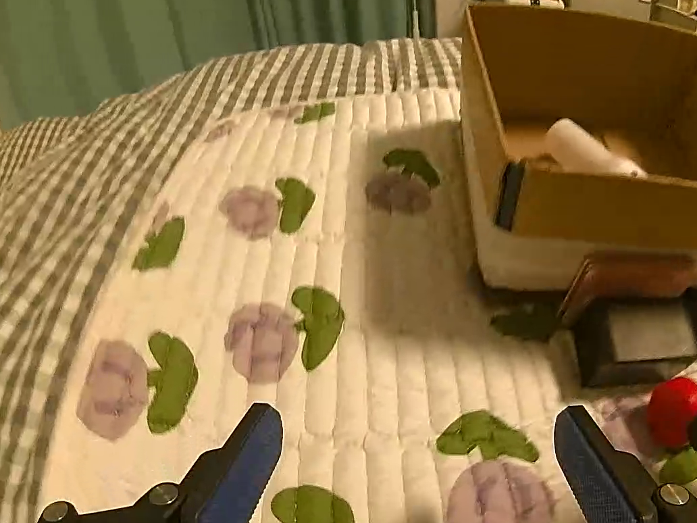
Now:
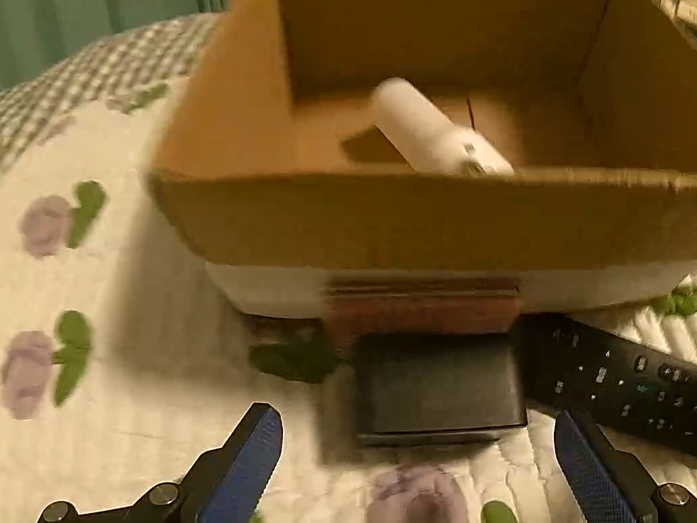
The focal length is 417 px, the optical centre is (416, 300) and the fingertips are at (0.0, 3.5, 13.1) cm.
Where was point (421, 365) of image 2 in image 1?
[637, 317]
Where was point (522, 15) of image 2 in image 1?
[638, 70]
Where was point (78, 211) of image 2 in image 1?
[283, 202]
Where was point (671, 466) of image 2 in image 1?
out of view
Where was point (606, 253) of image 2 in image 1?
out of view
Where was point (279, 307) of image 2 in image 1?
[531, 278]
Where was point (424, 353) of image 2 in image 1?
[638, 309]
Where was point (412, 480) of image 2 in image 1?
[626, 407]
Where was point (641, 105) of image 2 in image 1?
out of view
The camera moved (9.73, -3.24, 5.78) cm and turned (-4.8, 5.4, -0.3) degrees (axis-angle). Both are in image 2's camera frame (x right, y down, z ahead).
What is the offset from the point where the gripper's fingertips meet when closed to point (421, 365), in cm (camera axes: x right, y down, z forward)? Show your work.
Match in image 1: (637, 317)
Lens distortion: too large to triangulate
Estimated depth ≈ 15.4 cm
Right of the camera = (x - centre x) * depth / focal length = (421 - 416) * 15.4 / 417 = 0.2 cm
Down from the camera = (y - centre y) * depth / focal length = (365 - 300) * 15.4 / 417 = 2.4 cm
Offset = (right, down, depth) - fingertips = (0.2, 2.4, 15.4) - (0.0, 3.5, 13.1) = (0.2, -1.1, 2.3) cm
Between the fingers? no
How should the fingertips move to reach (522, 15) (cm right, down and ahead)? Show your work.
Match in image 1: (638, 70)
Lens distortion: too large to triangulate
Estimated depth ≈ 22.0 cm
Right of the camera ≈ 6.9 cm
Down from the camera ≈ -18.6 cm
Offset = (right, down, depth) - fingertips = (6.9, -18.6, 22.0) - (0.0, 3.5, 13.1) = (6.9, -22.1, 8.9) cm
Between the fingers? no
